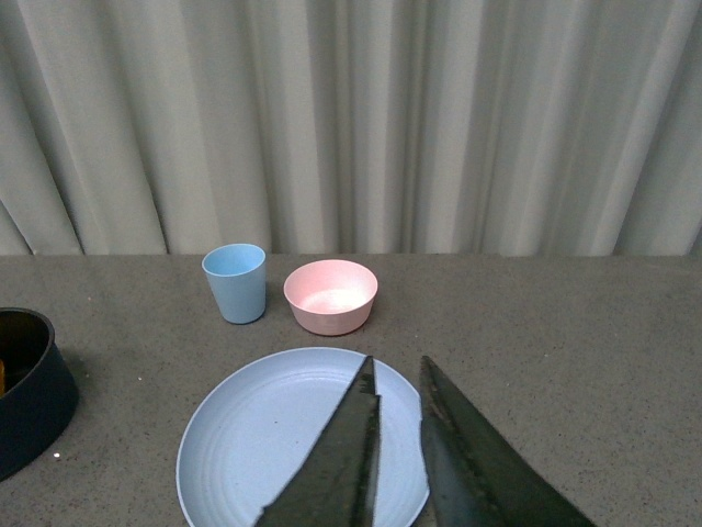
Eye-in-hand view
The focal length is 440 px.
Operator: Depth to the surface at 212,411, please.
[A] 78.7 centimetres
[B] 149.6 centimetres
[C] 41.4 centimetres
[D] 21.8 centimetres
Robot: [C] 41.4 centimetres
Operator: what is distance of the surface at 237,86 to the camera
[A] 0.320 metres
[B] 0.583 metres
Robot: [B] 0.583 metres
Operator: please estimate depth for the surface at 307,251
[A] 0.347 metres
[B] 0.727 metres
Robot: [B] 0.727 metres
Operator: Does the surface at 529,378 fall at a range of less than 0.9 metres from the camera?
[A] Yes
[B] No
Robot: [A] Yes
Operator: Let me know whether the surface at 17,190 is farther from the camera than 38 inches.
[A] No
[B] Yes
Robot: [A] No
